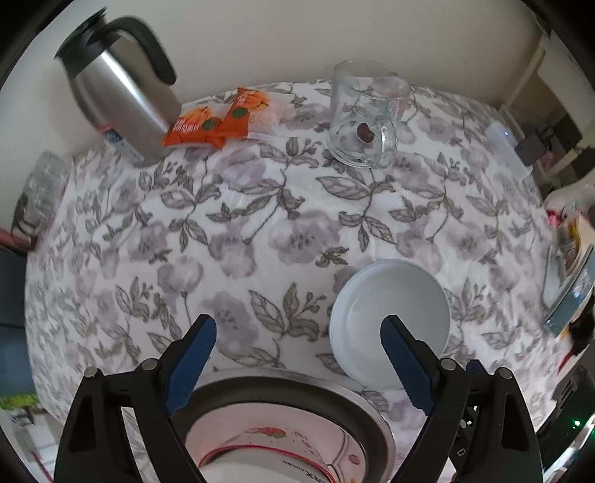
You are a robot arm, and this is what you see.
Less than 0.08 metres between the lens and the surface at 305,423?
No.
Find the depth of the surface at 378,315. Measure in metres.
Looks like 0.20 metres.
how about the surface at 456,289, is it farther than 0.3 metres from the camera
No.
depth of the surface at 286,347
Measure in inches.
9 inches or so.
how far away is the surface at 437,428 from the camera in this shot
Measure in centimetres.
Estimated at 4 centimetres.
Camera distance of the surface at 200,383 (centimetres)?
Its depth is about 16 centimetres.
